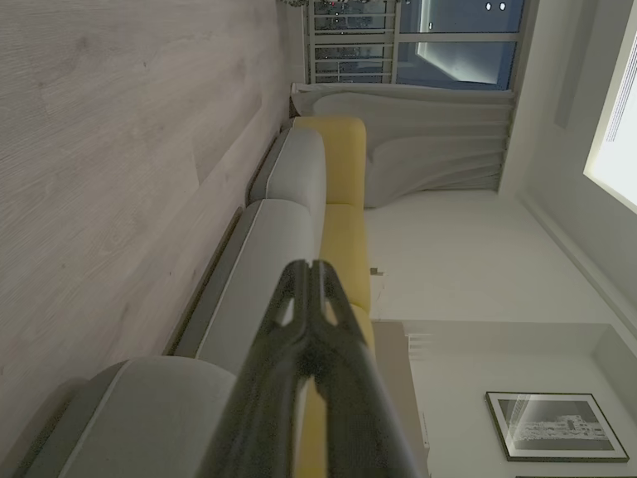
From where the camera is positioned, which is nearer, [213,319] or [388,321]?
[213,319]

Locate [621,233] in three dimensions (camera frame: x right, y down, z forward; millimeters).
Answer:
(2178, -42, 2858)

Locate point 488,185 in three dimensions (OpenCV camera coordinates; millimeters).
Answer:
(1701, -537, 4039)

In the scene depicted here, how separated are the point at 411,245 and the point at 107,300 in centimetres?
267.1

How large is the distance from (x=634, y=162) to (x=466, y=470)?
2448mm

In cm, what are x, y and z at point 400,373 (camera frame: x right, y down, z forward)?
(42.3, 69.4, 212.5)

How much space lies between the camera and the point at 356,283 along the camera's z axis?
227.7 centimetres

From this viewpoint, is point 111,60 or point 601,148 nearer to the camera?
point 111,60

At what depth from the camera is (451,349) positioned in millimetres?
2598

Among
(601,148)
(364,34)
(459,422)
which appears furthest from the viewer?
(364,34)

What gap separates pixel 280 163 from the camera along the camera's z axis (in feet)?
7.313

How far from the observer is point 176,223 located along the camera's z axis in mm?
1198

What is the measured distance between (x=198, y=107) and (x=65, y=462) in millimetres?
1103

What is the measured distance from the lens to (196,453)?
585 mm

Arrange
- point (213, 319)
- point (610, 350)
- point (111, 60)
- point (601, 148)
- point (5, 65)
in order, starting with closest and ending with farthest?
point (5, 65)
point (111, 60)
point (213, 319)
point (610, 350)
point (601, 148)

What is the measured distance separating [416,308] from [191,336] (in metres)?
1.758

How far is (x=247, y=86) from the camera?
6.712 ft

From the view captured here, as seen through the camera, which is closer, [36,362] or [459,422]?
[36,362]

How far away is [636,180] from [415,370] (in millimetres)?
2107

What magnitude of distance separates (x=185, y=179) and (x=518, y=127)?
3.493m

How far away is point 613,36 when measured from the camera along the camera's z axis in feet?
9.770

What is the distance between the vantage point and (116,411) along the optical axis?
0.632 meters

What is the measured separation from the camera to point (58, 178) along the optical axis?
2.299 ft
